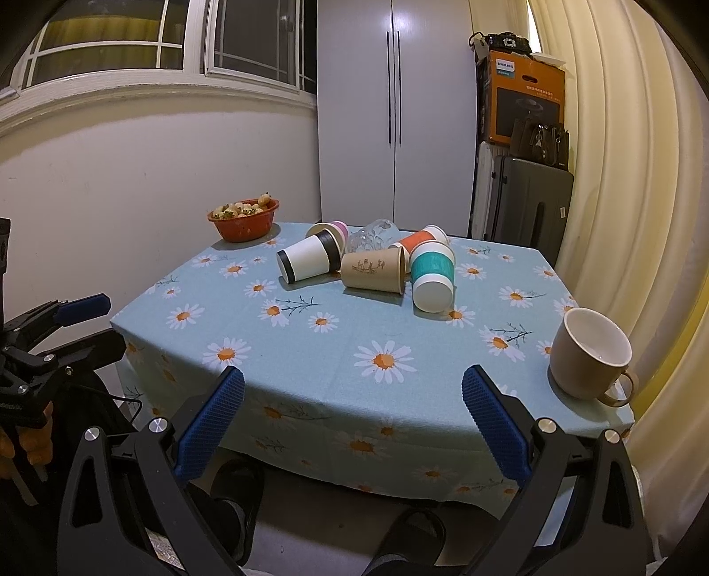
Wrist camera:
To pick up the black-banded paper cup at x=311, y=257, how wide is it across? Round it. About 6 cm across.
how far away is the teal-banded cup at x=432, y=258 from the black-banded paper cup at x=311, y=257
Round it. roughly 18 cm
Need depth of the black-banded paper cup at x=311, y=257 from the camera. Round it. It's about 42 cm away.
